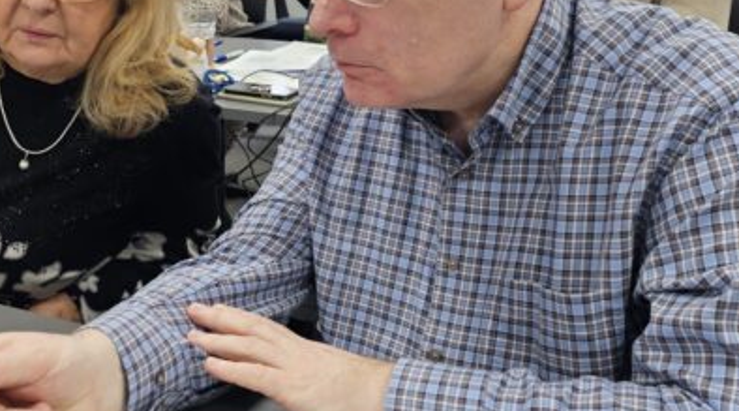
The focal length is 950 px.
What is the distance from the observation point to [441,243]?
1.02 m

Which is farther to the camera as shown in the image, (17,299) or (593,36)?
(17,299)

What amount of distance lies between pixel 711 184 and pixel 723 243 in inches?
2.2

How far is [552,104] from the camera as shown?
96 cm

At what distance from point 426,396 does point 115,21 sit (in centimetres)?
77

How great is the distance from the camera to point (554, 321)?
0.98 meters

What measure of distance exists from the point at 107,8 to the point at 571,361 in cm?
76

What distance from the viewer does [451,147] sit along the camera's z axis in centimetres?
101

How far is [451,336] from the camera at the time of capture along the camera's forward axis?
1034 millimetres

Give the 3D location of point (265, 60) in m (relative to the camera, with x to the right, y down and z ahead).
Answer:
(-0.28, -0.38, 2.51)

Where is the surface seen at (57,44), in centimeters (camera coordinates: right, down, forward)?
(-43, -22, 126)

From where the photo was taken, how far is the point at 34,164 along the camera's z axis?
1287mm

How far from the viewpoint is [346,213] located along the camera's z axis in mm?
1073

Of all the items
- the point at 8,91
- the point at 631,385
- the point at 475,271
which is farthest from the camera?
the point at 8,91

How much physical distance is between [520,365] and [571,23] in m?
0.35

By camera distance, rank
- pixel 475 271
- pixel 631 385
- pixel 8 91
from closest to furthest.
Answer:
pixel 631 385
pixel 475 271
pixel 8 91

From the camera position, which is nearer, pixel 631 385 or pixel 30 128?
pixel 631 385

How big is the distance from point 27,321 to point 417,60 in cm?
51

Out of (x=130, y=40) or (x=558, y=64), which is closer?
(x=558, y=64)

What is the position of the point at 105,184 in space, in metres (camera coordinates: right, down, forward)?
(-0.37, -0.03, 1.32)

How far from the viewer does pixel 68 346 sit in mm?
816

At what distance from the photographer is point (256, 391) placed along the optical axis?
87 cm

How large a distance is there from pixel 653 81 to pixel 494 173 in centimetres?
17
